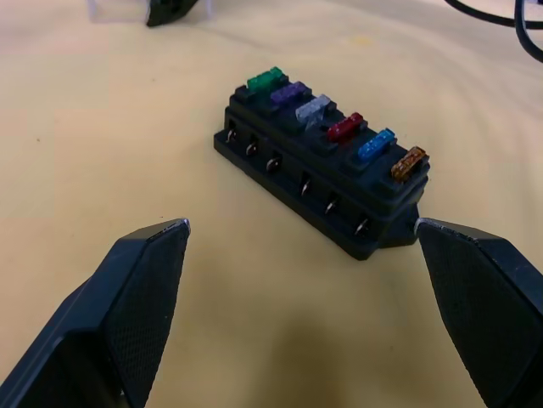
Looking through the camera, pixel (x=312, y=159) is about 13.7 cm away.
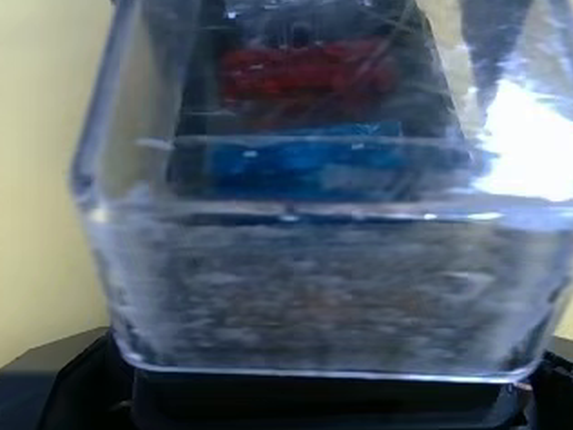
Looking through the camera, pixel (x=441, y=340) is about 6.2 cm away.
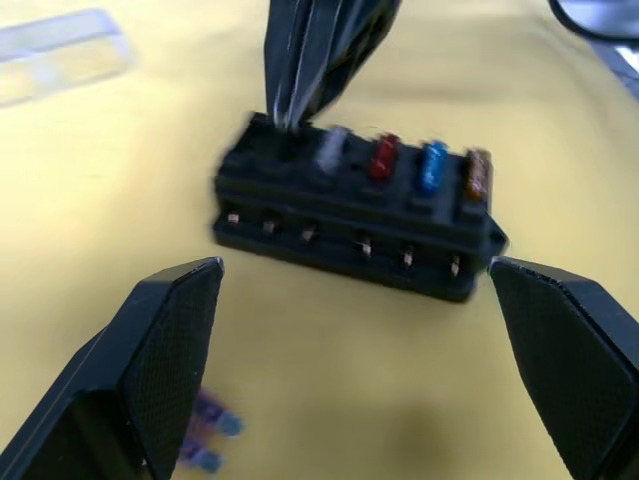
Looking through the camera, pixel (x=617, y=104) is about 19.8 cm away.
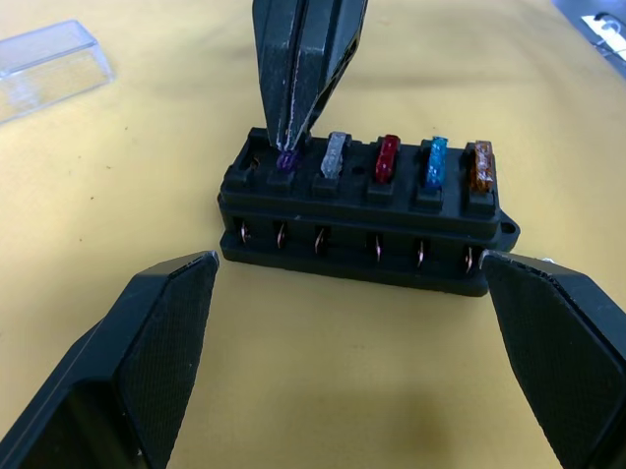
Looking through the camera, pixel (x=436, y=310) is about 12.6 cm away.
